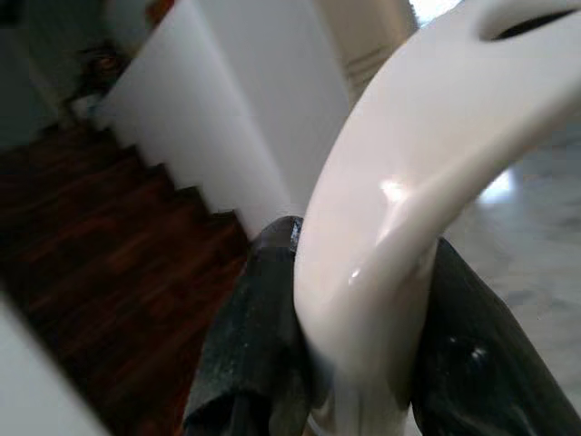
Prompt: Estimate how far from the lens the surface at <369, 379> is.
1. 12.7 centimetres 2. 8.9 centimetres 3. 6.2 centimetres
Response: 3. 6.2 centimetres

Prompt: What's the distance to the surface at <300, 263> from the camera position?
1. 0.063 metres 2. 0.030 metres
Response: 1. 0.063 metres

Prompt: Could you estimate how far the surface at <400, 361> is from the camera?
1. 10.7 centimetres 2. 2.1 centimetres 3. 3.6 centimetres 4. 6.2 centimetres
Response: 4. 6.2 centimetres

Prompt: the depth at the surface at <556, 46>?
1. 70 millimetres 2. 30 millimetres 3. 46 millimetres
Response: 1. 70 millimetres

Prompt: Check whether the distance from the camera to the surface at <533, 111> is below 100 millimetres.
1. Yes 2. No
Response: 1. Yes

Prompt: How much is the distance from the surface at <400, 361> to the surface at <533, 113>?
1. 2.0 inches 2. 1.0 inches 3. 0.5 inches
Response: 1. 2.0 inches

